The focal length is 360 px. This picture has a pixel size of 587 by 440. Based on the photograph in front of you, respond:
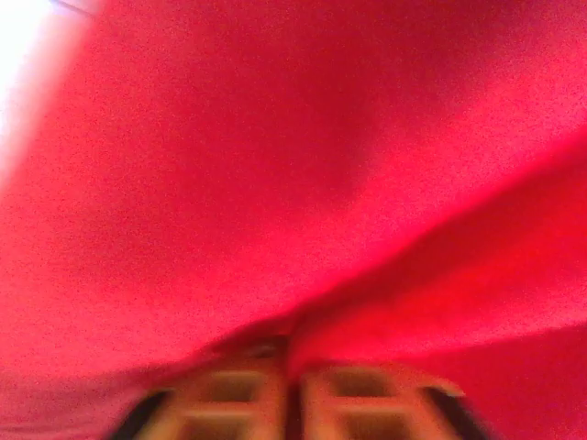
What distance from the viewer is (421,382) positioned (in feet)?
0.213

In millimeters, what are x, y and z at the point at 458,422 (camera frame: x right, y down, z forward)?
(26, 31, 54)

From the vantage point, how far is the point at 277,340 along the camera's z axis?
86 millimetres

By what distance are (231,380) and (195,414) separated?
14 mm

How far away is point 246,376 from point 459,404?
1.53 inches

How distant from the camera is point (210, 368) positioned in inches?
2.85

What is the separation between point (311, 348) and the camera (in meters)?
0.078

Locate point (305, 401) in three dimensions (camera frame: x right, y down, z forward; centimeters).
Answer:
(0.3, 3.2, 6.2)

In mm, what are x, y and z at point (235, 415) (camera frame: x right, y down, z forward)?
(-9, 33, 59)

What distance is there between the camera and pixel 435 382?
65 mm

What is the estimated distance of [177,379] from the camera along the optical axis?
68mm

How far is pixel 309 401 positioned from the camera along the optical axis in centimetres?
6.1

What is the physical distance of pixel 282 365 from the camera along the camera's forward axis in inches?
2.88

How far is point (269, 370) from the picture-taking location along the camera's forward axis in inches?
2.79
